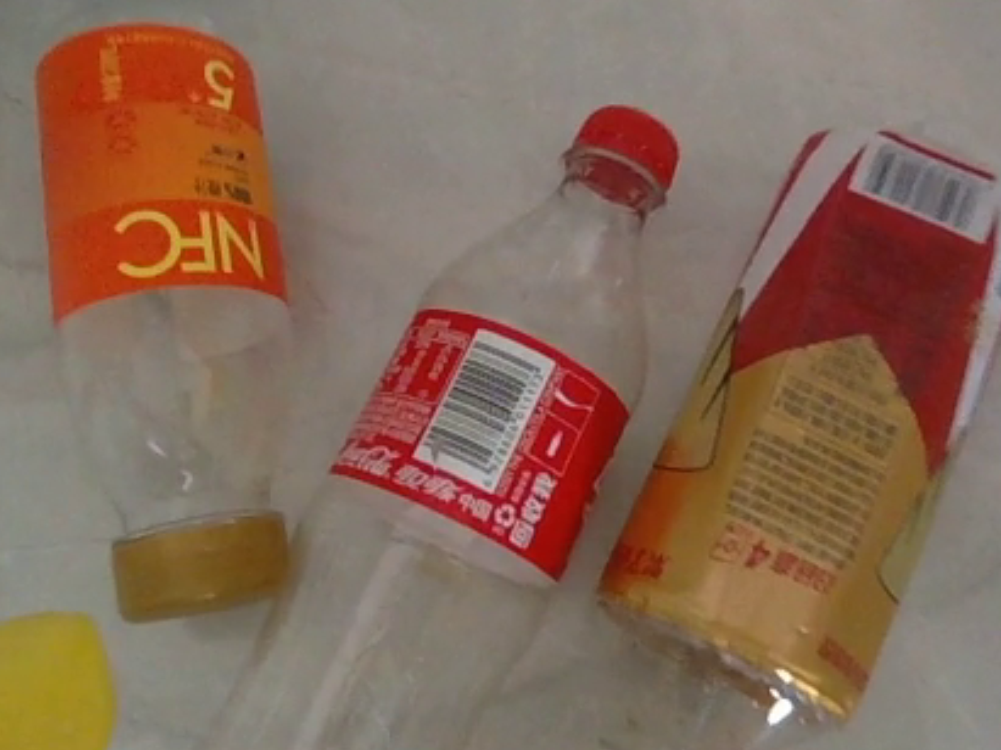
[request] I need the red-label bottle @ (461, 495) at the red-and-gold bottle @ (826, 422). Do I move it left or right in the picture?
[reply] right
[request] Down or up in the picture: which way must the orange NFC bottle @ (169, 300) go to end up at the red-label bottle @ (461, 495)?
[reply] down
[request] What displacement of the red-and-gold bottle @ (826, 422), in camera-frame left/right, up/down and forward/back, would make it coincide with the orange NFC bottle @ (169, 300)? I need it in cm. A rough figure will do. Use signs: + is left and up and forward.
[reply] [15, 3, 1]
